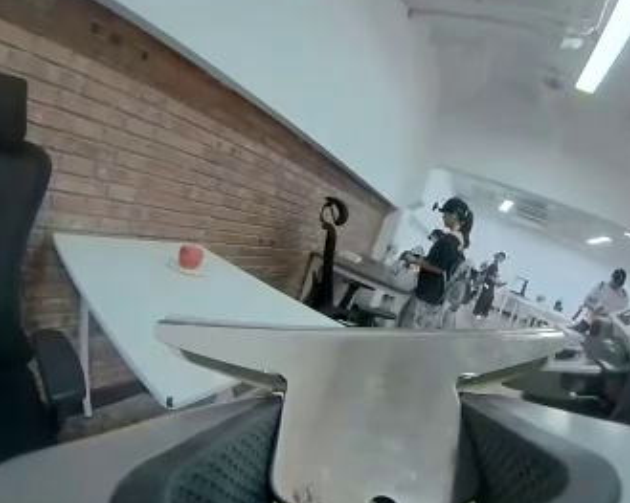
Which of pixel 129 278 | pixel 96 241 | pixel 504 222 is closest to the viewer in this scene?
pixel 129 278

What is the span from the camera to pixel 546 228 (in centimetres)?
352.8

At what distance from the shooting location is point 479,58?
235.5 cm

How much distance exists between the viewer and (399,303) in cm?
200.2

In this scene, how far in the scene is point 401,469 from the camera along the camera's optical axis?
7.1 cm

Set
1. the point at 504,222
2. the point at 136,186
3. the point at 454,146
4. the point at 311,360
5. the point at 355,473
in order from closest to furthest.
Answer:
1. the point at 355,473
2. the point at 311,360
3. the point at 136,186
4. the point at 454,146
5. the point at 504,222

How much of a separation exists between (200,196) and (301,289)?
4.255 ft

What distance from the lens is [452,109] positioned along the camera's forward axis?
3105 millimetres

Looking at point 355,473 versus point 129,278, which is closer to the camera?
point 355,473

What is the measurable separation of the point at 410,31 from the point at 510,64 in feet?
3.861

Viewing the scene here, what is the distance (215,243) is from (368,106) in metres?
1.431

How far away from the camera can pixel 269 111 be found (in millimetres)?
1325

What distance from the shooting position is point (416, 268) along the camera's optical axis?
229.4cm

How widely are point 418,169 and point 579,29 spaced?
235.1cm

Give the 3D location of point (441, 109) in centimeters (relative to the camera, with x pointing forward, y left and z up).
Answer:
(318.3, -153.6, 180.9)

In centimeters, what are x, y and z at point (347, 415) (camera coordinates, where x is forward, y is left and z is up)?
(8.3, -0.9, -5.2)

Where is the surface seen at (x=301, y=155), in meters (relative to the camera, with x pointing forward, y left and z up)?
(1.799, 0.094, 0.607)

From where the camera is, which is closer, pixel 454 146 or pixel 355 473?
pixel 355 473

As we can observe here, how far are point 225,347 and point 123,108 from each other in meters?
1.133

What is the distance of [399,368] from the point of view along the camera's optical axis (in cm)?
8.9

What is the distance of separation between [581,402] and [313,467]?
273 mm

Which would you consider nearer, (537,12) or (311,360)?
(311,360)

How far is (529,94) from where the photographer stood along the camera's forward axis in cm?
249.1
